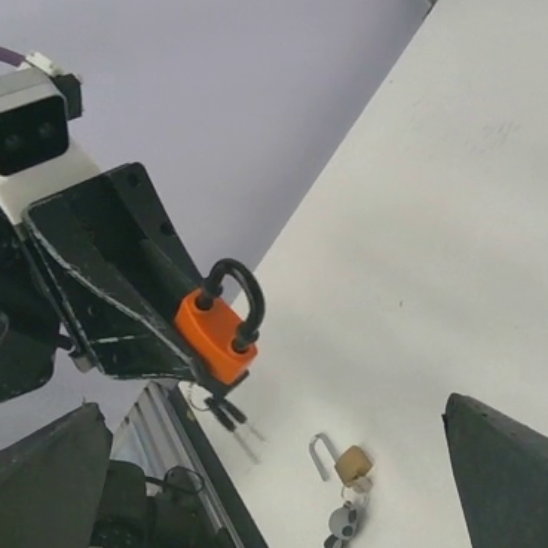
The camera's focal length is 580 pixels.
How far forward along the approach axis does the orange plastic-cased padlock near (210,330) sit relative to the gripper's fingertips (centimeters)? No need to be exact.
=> 9 centimeters.
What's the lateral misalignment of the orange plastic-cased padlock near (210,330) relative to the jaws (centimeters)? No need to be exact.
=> 3 centimeters to the left.
